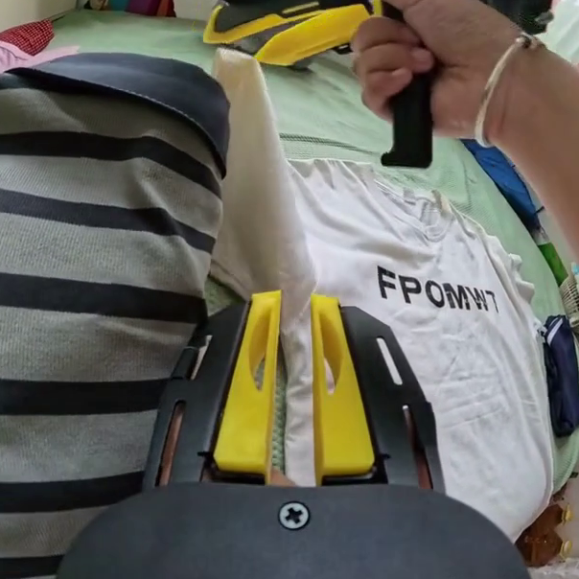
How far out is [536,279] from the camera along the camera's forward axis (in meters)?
0.603

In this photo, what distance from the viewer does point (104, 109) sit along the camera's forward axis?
90mm

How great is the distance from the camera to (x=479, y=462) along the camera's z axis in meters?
0.241

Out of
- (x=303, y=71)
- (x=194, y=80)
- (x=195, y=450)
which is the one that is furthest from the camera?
(x=303, y=71)

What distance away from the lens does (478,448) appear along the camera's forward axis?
250 mm

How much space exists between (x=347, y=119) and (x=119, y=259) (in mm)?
678

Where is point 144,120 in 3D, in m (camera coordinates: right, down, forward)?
(-0.066, -0.078, 0.099)

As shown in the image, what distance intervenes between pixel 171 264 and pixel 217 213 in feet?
0.158

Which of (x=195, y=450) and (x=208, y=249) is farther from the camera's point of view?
(x=208, y=249)

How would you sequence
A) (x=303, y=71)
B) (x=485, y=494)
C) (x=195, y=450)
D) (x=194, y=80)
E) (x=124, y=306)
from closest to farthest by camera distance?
1. (x=195, y=450)
2. (x=124, y=306)
3. (x=194, y=80)
4. (x=485, y=494)
5. (x=303, y=71)

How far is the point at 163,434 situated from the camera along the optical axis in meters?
0.065

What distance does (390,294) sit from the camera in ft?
1.031

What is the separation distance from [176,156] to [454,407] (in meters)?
0.360

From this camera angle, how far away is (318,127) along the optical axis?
1.588 feet

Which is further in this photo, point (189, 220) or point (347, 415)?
point (189, 220)

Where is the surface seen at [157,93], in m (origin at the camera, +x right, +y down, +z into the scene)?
(-0.062, -0.092, 0.099)

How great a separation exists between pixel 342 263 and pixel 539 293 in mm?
696

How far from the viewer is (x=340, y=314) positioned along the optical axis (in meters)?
0.109

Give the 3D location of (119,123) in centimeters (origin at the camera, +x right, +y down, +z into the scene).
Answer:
(-7.6, -7.6, 9.5)

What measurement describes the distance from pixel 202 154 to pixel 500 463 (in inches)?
18.34

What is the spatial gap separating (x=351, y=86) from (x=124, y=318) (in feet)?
3.469

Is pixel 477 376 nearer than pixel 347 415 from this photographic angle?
No

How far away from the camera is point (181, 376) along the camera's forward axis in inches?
3.19
